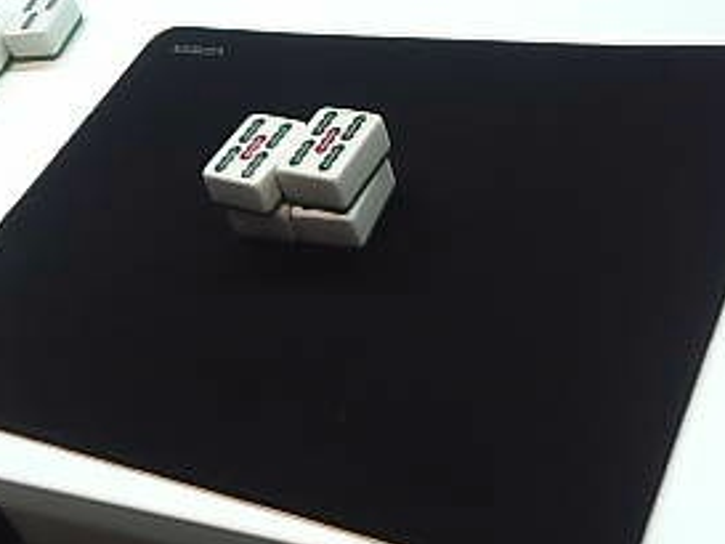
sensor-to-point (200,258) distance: 56.5 cm
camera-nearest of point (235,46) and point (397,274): point (397,274)
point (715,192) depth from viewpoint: 51.3 cm
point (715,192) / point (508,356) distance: 11.5 cm
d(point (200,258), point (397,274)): 10.0 cm
